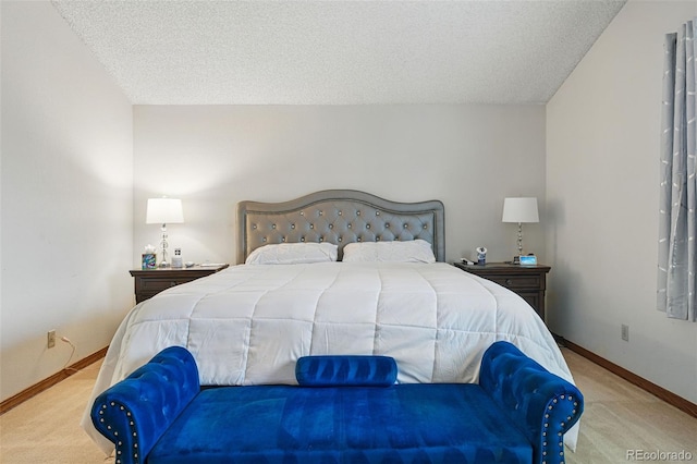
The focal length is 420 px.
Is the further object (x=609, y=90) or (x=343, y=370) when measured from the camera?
(x=609, y=90)

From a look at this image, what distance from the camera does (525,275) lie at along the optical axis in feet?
12.5

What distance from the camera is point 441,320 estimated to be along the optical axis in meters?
1.89

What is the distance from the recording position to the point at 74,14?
3191mm

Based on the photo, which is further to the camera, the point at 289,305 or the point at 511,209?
the point at 511,209

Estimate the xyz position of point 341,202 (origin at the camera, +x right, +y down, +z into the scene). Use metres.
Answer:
(-0.07, -0.30, 4.27)

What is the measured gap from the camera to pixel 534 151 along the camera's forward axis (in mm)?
4352

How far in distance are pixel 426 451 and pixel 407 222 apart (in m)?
3.04

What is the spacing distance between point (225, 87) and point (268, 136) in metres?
0.61

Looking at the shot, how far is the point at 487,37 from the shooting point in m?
3.48

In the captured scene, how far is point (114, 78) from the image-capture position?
394 centimetres

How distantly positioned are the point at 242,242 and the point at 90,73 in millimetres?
1934

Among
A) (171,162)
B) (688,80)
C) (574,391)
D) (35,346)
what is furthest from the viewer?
(171,162)

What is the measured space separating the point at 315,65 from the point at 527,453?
11.1ft

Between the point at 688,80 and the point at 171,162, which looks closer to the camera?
the point at 688,80

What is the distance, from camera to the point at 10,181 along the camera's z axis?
2.67m

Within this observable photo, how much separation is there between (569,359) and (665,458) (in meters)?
1.58

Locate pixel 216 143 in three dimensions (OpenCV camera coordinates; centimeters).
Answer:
(-135, -91, 434)

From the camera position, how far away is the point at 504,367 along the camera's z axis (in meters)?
1.60

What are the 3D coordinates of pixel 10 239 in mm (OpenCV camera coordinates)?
(-2117, 44, 2658)

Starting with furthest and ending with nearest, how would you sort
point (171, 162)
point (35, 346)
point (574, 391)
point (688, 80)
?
point (171, 162)
point (35, 346)
point (688, 80)
point (574, 391)

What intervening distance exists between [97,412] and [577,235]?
377 centimetres

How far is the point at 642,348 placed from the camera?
2.84 metres
